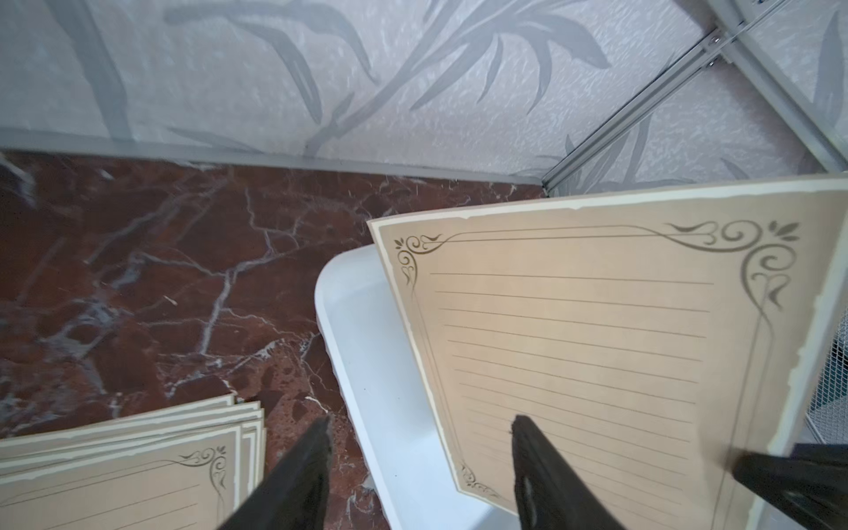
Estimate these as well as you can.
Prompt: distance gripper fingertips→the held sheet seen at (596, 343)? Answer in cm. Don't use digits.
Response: Nine centimetres

